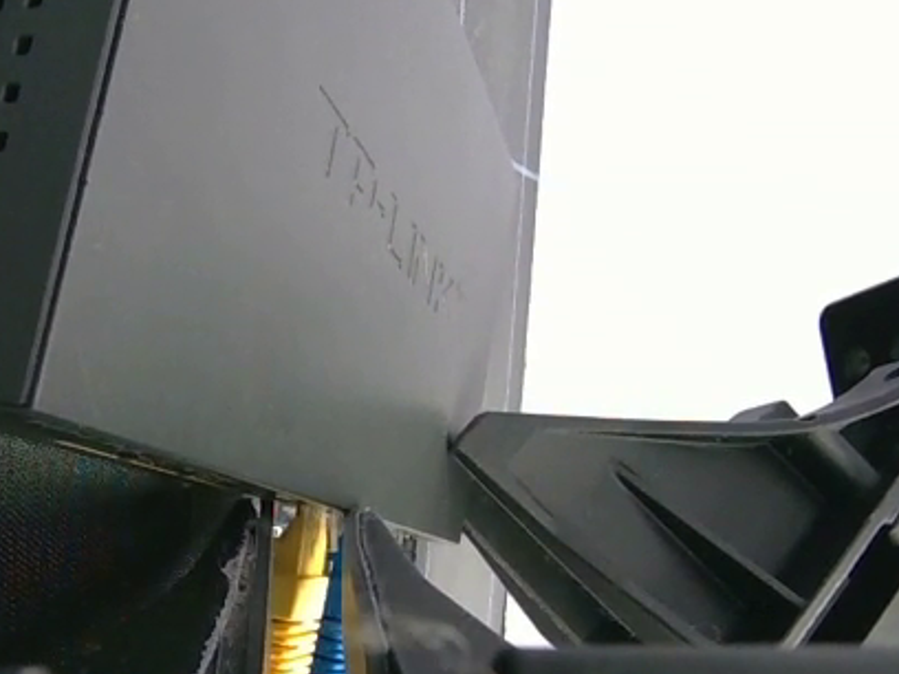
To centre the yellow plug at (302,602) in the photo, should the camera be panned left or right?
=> Left
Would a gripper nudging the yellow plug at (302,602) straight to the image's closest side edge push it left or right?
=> Left
